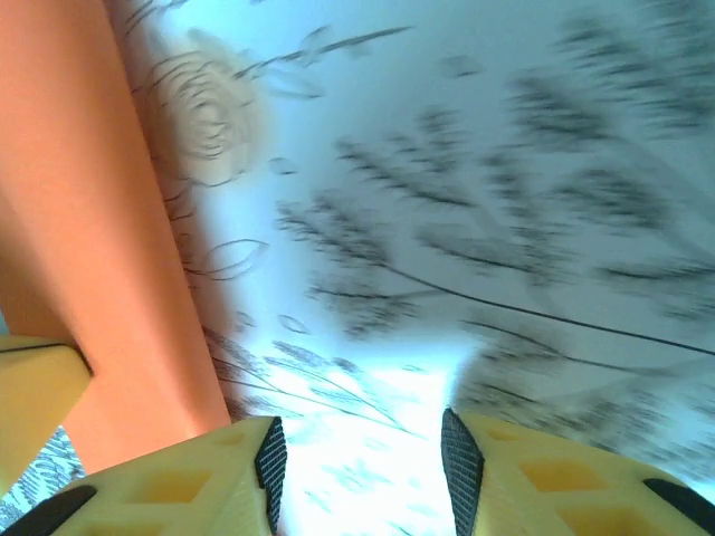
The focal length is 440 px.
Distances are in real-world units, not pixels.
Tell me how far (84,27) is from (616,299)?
0.11 meters

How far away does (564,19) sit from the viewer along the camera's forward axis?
0.202 ft

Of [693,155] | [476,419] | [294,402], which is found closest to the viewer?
[693,155]

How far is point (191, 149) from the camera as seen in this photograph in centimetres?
9.2

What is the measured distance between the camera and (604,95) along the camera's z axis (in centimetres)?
6.4

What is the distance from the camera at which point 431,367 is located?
0.09 m

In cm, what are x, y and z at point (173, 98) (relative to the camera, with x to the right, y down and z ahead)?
(-3.8, -3.5, 8.9)

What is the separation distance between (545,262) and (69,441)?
18.4 centimetres

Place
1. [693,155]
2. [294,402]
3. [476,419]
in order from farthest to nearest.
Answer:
[294,402]
[476,419]
[693,155]

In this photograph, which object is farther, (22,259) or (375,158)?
(22,259)

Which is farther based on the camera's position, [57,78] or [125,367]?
[125,367]

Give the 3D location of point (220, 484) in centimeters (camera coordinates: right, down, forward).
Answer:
(-2.1, 3.2, 6.3)

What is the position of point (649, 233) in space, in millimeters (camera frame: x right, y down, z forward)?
(46, -5, 69)

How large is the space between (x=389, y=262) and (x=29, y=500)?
0.23m

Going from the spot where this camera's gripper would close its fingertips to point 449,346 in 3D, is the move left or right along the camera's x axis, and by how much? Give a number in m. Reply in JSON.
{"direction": "right", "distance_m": 0.017}

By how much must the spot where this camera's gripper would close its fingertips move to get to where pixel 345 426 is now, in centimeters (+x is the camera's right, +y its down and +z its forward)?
(-0.5, 0.5, 1.7)

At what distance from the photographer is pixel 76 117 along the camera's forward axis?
0.295 feet

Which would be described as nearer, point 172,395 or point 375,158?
point 375,158

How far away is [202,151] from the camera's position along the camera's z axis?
9.1 centimetres

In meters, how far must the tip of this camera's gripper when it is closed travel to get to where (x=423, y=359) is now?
0.02

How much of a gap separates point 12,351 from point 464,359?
0.421 ft

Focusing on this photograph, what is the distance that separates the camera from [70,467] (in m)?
0.17

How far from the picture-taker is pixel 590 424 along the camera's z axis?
86 mm

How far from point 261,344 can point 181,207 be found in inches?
1.50

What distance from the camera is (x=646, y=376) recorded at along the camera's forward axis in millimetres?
79

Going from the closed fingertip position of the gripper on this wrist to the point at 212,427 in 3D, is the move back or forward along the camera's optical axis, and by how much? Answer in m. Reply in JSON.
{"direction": "forward", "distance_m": 0.029}

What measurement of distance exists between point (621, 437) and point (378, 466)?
57mm
